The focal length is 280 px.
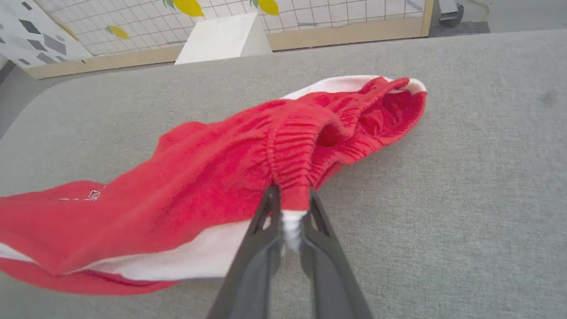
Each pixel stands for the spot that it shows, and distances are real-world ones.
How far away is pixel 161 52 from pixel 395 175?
1.089m

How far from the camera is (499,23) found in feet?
2.327

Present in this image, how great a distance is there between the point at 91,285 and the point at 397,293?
19.2 cm

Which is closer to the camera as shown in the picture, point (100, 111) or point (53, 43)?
point (100, 111)

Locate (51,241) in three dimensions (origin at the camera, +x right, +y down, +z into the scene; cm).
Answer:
(-14.4, 5.1, 16.4)

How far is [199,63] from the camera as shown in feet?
1.307

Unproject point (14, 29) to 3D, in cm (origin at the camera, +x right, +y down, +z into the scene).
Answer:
(-111.8, -54.1, 109.0)

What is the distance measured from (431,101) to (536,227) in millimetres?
124

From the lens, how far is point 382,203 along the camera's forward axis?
207 mm

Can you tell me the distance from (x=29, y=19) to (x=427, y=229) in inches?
58.68

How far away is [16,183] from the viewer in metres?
0.370

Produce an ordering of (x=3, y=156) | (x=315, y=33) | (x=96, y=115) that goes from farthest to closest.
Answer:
1. (x=315, y=33)
2. (x=3, y=156)
3. (x=96, y=115)

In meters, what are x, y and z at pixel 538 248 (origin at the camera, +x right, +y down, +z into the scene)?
(0.160, 0.056, 0.166)

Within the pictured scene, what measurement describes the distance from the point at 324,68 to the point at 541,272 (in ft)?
0.834

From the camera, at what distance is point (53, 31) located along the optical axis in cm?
106.1

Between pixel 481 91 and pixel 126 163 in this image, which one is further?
pixel 126 163

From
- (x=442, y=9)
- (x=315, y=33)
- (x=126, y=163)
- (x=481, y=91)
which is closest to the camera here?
(x=481, y=91)

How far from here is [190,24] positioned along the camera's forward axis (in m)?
0.915

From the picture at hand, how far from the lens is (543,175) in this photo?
188 mm

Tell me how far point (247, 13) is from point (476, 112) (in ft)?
2.546

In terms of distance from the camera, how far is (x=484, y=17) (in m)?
0.732

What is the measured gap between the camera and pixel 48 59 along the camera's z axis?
4.039 ft

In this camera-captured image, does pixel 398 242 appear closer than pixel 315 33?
Yes
